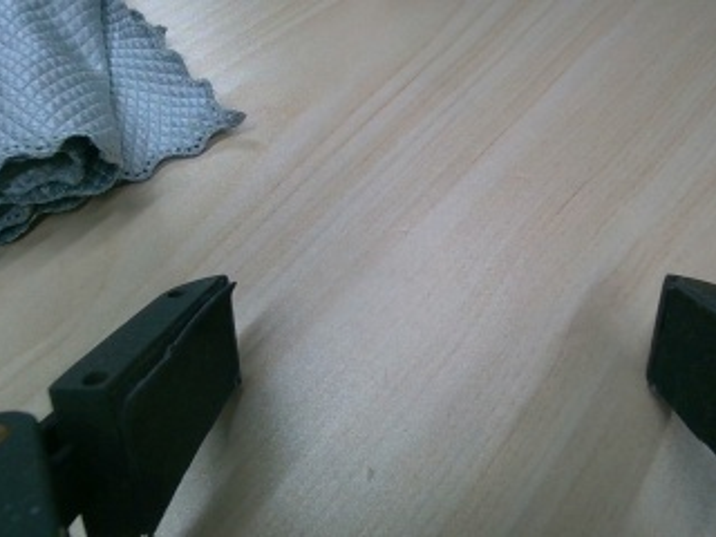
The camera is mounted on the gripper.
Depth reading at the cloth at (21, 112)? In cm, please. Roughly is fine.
11
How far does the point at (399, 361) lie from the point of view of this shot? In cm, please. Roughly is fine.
10
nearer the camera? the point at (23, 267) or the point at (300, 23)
point at (23, 267)
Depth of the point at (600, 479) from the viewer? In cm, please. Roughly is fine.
9
